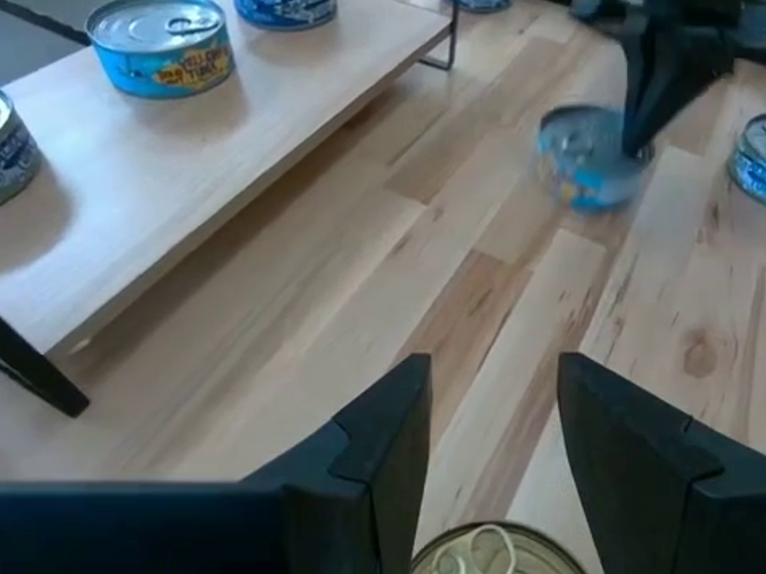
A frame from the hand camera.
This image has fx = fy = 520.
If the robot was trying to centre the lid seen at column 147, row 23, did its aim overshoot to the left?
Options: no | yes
no
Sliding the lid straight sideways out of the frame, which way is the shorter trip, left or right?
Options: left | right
left
